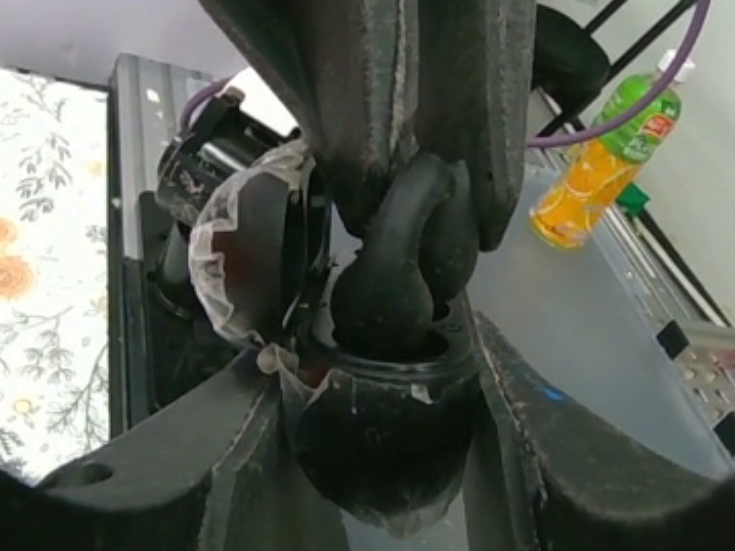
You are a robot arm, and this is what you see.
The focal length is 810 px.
### Distance of the point at column 580, row 115 from the lens in cm? Round it.
roughly 201 cm

### Please tell me whether the point at column 619, row 19 or the point at column 89, row 21 is farther from the camera.
the point at column 619, row 19

### Please give distance of the point at column 422, row 367 from the point at column 690, row 218. Give it in cm. Round it.
roughly 260 cm

### what's the real distance the point at column 89, row 21 to the point at column 246, row 490
Give it in cm. Round it.
roughly 69 cm

